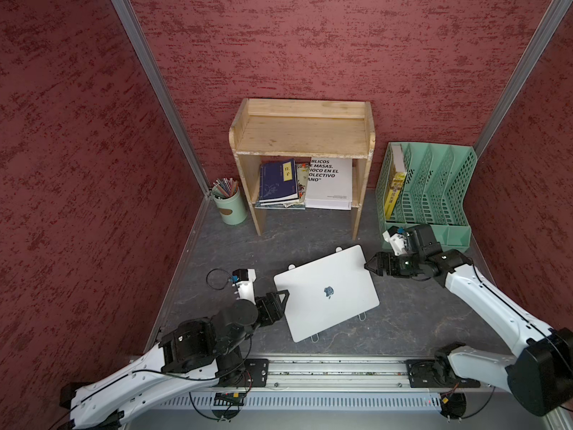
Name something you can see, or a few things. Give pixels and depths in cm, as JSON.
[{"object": "green pencil cup", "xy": [235, 214], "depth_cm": 106.7}, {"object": "yellow book", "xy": [390, 209], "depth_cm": 106.5}, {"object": "metal base rail", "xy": [254, 383], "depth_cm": 73.5}]
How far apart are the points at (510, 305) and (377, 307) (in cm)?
45.2
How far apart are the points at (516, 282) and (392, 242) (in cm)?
49.7
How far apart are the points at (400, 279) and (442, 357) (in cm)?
31.4
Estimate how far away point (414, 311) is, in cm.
87.6
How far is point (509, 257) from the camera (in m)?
0.918
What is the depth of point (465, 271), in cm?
55.2
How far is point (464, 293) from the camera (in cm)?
53.1
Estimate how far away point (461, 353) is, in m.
0.620
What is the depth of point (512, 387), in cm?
45.5
